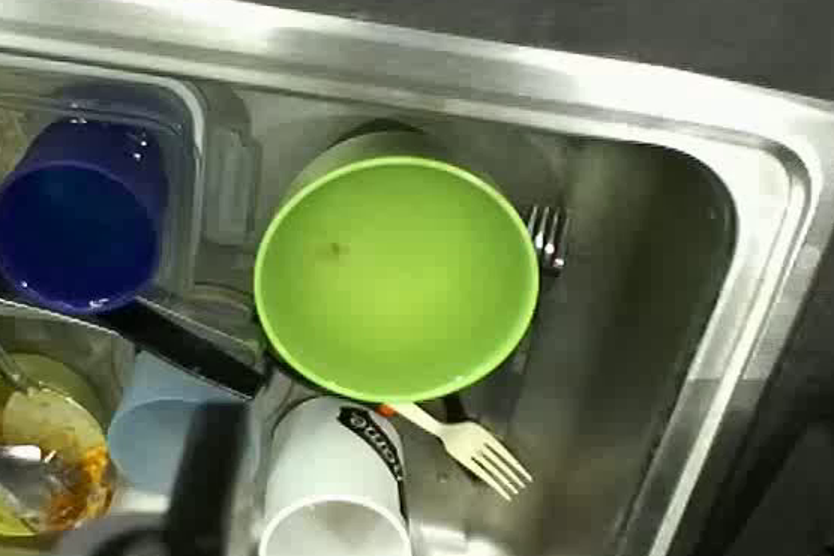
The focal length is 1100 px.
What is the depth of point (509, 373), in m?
0.690
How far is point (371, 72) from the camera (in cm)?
45.0
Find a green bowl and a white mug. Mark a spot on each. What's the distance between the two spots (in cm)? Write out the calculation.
Green bowl: pixel (393, 279), depth ~ 59.6 cm
White mug: pixel (341, 541), depth ~ 62.8 cm
Difference in the image plane ~ 15.1 cm
Depth difference = 62.8 - 59.6 = 3.2 cm
Total distance = sqrt(difference in the image plane**2 + depth difference**2) = sqrt(15.1**2 + 3.2**2) = 15.4 cm
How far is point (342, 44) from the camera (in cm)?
44.4
